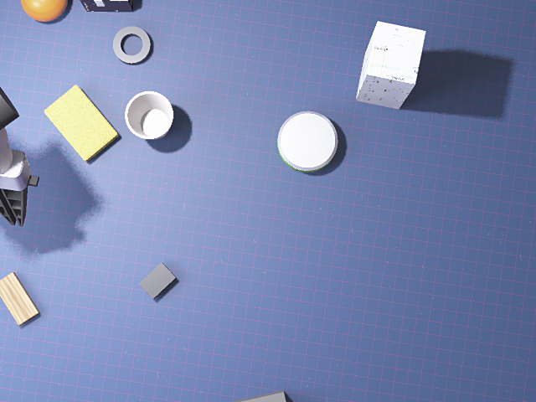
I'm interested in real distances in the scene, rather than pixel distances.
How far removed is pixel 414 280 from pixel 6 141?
0.63m

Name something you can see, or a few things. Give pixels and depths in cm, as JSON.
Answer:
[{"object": "block", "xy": [18, 299], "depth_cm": 180.6}, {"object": "cup", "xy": [149, 115], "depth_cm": 183.9}]

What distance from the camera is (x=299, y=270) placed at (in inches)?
71.88

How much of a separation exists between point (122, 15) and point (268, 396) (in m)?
0.59

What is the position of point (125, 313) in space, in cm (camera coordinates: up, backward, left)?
(-16.0, -182.1, 20.3)

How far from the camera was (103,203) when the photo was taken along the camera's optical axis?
6.015ft

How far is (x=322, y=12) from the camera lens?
73.02 inches

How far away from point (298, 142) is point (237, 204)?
0.415ft

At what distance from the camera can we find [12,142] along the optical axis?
6.038 feet

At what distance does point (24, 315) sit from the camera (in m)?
1.80

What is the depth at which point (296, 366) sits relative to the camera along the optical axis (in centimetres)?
181.5

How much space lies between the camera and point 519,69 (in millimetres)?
1848

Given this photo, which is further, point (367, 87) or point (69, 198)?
point (69, 198)

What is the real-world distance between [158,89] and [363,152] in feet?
1.02

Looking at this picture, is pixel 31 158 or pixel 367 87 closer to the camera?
pixel 367 87

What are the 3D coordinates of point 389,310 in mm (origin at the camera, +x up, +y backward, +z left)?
(-156, -1821, -174)

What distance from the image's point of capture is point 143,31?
1833 millimetres

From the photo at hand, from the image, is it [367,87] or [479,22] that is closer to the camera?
[367,87]
